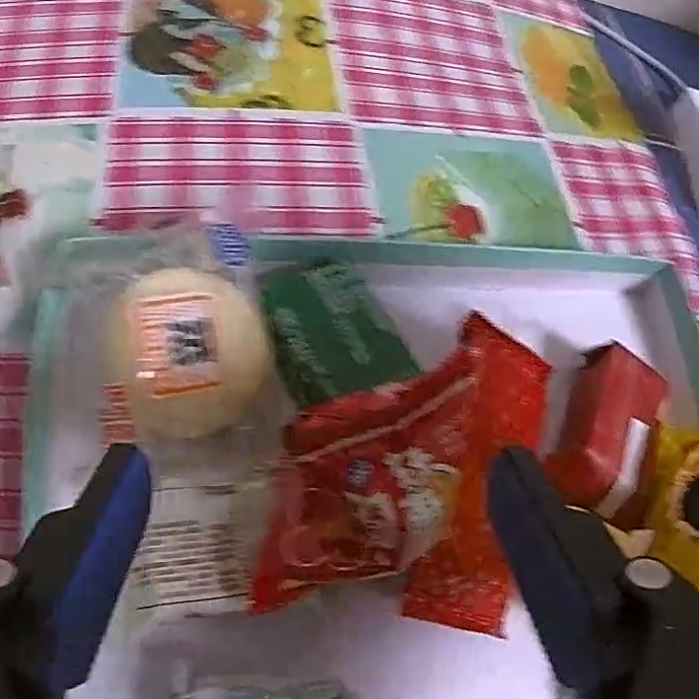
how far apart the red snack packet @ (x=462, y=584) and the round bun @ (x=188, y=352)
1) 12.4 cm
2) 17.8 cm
1) 12.4 cm
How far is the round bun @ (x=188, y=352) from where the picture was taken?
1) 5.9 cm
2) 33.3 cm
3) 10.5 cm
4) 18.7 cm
4) 18.7 cm
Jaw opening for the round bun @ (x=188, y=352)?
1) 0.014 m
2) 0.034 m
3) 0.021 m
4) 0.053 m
4) 0.053 m
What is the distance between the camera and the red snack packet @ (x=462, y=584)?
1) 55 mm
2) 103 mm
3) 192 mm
3) 192 mm
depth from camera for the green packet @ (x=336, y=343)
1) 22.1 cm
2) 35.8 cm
1) 22.1 cm
